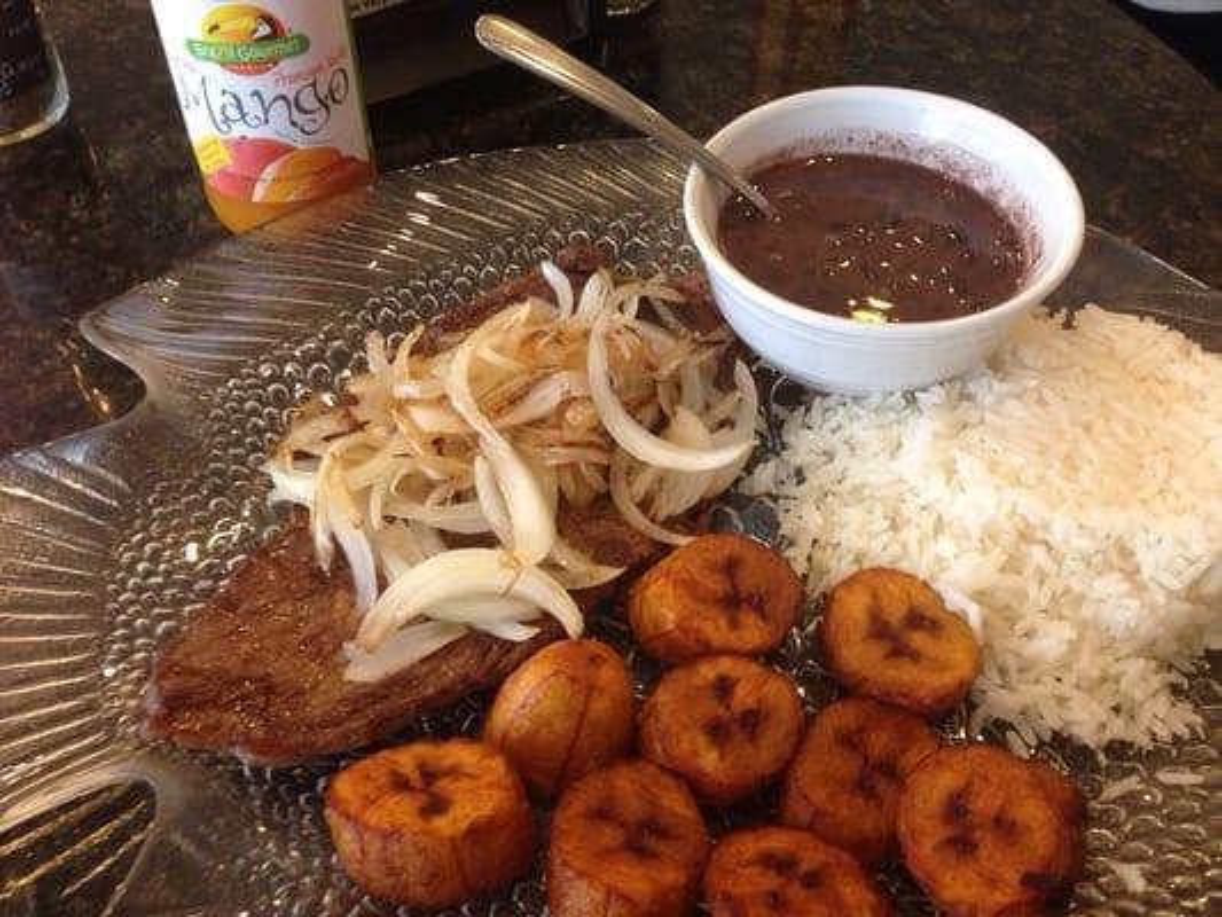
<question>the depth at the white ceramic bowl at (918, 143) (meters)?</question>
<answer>0.604</answer>
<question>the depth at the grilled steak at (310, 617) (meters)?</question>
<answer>0.537</answer>
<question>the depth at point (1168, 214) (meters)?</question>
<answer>0.709</answer>
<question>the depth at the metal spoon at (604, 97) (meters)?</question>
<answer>0.597</answer>
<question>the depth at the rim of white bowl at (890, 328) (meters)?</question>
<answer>0.548</answer>
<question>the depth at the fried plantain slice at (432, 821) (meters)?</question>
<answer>0.480</answer>
